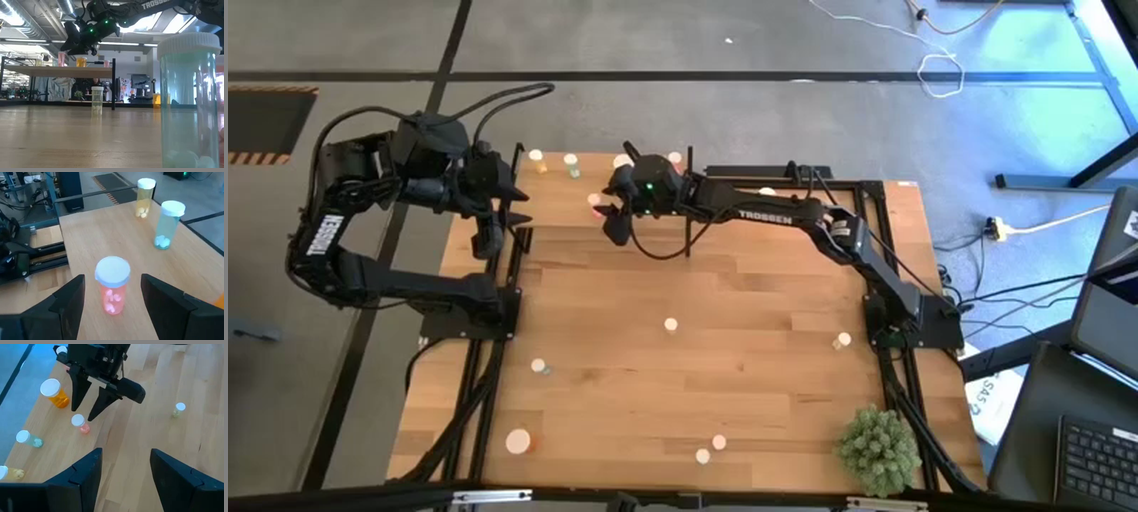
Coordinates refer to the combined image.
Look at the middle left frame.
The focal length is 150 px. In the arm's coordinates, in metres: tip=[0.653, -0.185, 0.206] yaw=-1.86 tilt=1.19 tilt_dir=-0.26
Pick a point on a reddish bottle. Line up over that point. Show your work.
Reddish bottle: at (112, 290)
Spot straight below the gripper: (116, 290)
Gap right in the image ≈ -0.003 m
Gap up in the image ≈ 0.003 m
Image right, in the arm's axes = (cos(yaw), sin(yaw)) = (cos(-1.86), sin(-1.86)) = (-0.285, -0.958)
Image up, in the arm's axes = (-sin(yaw), cos(yaw)) = (0.958, -0.285)
Move = gap right × image right + gap up × image up = -0.003 × (-0.285, -0.958) + 0.003 × (0.958, -0.285) = (0.004, 0.002) m
Goal = tip + move = (0.653, -0.185) + (0.004, 0.002) = (0.657, -0.183) m
Length of the move = √(0.004² + 0.002²) = 0.004 m
Already lined up (within 0.02 m)? 0.004 < 0.02, so yes
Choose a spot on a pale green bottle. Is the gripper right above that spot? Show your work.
Pale green bottle: at (167, 225)
Spot straight below the gripper: (116, 290)
Gap right in the image ≈ 0.072 m
Gap up in the image ≈ 0.098 m
Image right, in the arm's axes = (cos(yaw), sin(yaw)) = (cos(-1.86), sin(-1.86)) = (-0.285, -0.958)
Image up, in the arm's axes = (-sin(yaw), cos(yaw)) = (0.958, -0.285)
Move = gap right × image right + gap up × image up = 0.072 × (-0.285, -0.958) + 0.098 × (0.958, -0.285) = (0.073, -0.097) m
Goal = tip + move = (0.653, -0.185) + (0.073, -0.097) = (0.726, -0.282) m
Length of the move = √(0.073² + (-0.097)²) = 0.121 m
Lined up (within 0.02 m)? 0.121 ≥ 0.02, so no
